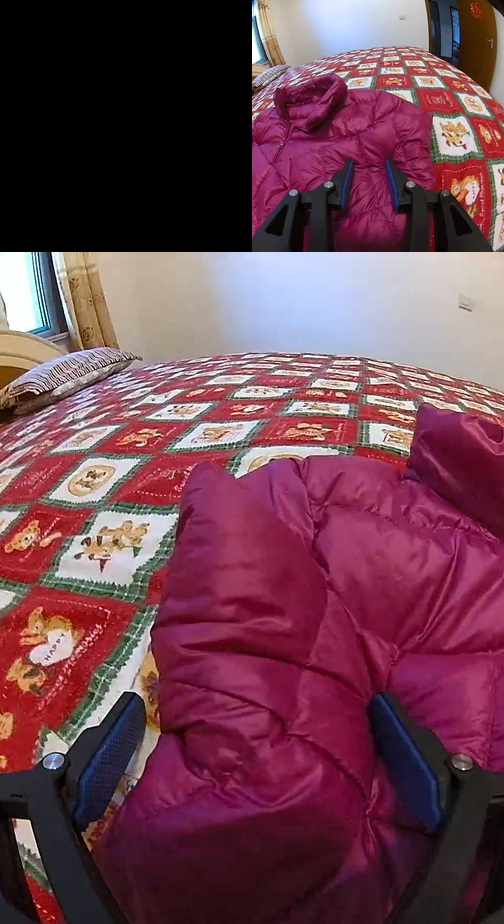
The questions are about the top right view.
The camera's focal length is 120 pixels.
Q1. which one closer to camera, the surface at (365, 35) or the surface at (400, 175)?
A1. the surface at (400, 175)

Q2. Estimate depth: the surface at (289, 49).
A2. 1.32 meters

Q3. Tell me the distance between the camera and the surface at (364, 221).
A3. 0.07 meters

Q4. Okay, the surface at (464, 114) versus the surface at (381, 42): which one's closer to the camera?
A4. the surface at (464, 114)

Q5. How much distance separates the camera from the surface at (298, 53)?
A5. 1.52 meters

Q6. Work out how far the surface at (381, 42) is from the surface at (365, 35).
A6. 0.28 meters

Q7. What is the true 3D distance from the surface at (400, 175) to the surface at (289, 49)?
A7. 2.43 meters

